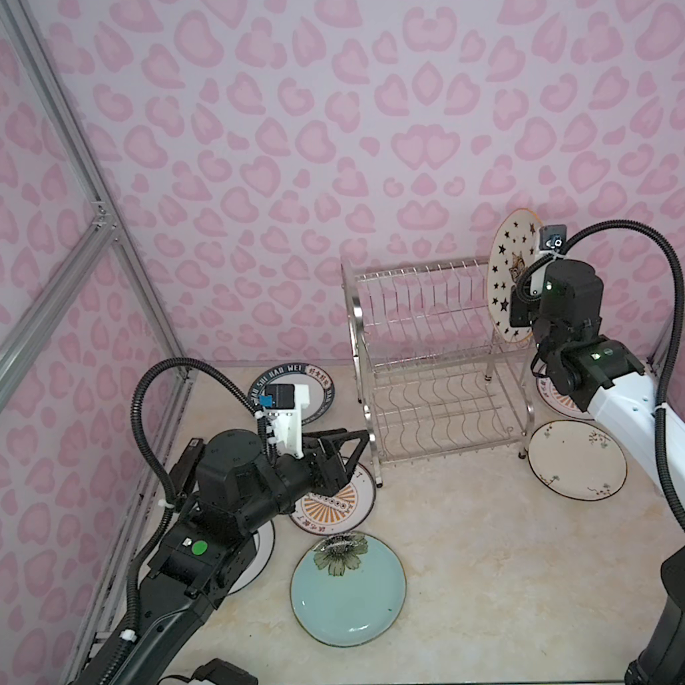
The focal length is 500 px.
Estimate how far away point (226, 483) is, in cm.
49.0
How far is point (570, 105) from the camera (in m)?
0.838
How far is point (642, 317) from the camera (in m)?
1.177
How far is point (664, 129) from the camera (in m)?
0.863
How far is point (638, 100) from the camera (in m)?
0.832
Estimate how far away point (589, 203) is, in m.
0.964
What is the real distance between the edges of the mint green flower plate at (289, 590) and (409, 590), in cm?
20.6
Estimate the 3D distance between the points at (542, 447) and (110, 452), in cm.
88.7
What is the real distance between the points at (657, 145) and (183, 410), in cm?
111.0
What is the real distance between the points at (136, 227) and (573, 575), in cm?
106.4
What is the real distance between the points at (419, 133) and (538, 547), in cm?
77.7
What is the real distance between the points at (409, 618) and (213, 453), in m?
0.508
